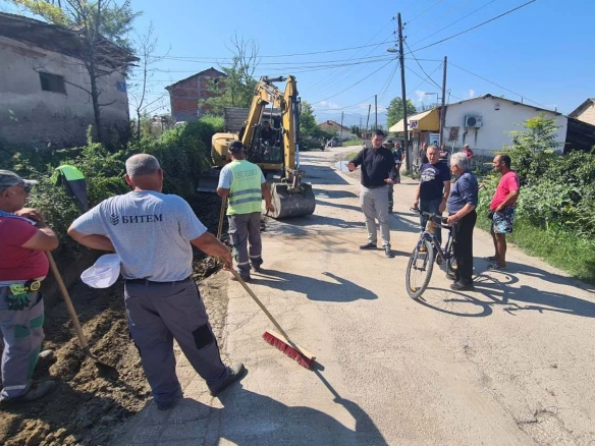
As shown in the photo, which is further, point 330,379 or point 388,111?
point 388,111

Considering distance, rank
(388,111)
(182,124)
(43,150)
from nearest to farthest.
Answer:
(43,150) → (182,124) → (388,111)

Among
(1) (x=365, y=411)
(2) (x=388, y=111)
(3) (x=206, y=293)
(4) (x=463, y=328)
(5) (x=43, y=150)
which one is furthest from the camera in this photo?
(2) (x=388, y=111)

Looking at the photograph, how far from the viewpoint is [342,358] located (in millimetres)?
3463

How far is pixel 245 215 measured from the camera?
16.7ft

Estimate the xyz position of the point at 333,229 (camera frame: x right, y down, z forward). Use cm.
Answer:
(75, 14, 814)

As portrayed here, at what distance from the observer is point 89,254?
17.7 ft

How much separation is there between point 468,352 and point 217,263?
3.69m

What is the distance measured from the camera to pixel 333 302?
4597mm

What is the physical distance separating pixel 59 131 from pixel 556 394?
12.2 metres

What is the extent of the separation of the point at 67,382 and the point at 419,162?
2009cm

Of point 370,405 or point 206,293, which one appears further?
point 206,293

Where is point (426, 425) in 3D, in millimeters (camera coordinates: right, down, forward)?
(890, 1400, 2715)

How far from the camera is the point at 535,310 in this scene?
456cm

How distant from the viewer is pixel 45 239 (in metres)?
2.55

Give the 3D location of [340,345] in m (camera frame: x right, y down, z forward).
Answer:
(0.41, 1.16, 3.68)

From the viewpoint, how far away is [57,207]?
15.9 ft

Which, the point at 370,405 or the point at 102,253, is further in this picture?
the point at 102,253

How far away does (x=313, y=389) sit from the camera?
3.01 metres

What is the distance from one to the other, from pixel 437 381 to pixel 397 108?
6622cm

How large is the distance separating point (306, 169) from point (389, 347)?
19069 millimetres

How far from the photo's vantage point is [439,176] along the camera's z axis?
561cm

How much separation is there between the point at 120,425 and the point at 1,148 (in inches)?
324
